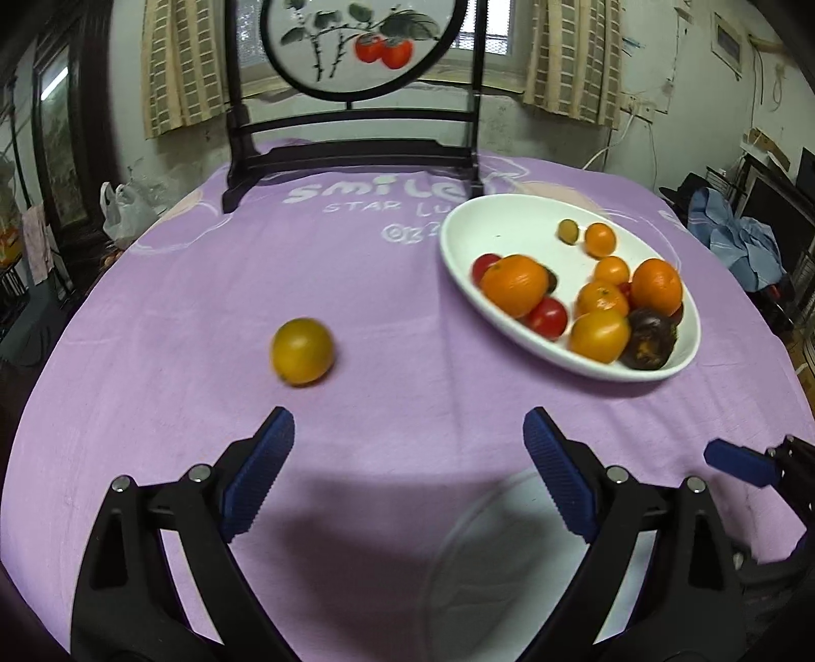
Prompt: What distance is there between the small yellow fruit at (301,352) and the small orange fruit at (516,283)?
Response: 13.1 centimetres

Prompt: Is the small orange fruit at (516,283)'s width bigger than 4.9 centimetres? Reply YES or NO.
Response: NO

Prompt: What's the length of the vector from the white plate at (508,224) to the purple cloth at (159,373)?
Response: 34.8 centimetres

